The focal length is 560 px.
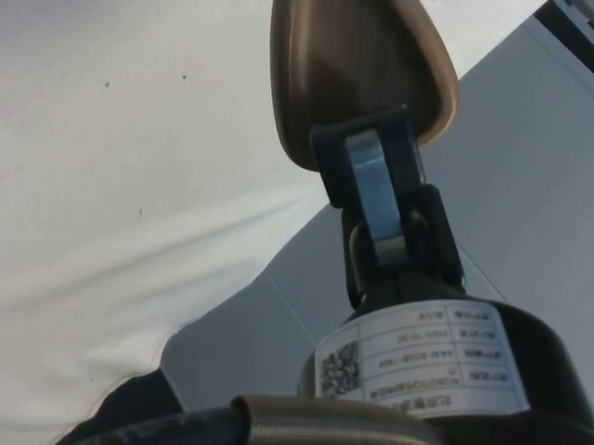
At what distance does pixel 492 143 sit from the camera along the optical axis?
1010 mm

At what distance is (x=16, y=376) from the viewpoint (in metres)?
0.597

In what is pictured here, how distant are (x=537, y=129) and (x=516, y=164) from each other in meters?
0.068

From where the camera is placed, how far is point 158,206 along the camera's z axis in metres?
0.471

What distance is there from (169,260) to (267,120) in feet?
0.660

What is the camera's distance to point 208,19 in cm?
32.3

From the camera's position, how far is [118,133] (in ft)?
1.190

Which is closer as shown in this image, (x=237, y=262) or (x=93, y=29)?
(x=93, y=29)

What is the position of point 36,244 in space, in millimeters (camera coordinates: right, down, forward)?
(-192, 9, 416)

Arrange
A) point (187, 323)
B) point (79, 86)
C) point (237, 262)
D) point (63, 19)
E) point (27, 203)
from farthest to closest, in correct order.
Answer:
point (187, 323) > point (237, 262) > point (27, 203) > point (79, 86) > point (63, 19)

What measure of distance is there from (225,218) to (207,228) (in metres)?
0.020

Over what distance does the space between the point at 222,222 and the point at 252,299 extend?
1.562 feet

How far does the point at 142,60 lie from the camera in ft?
1.056

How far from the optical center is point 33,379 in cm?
63.4

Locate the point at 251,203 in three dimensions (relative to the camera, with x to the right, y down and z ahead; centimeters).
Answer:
(-4.8, -3.0, 57.3)

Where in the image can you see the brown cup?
[356, 65]

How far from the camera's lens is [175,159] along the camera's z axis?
0.426m

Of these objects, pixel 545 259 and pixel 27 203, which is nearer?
pixel 27 203
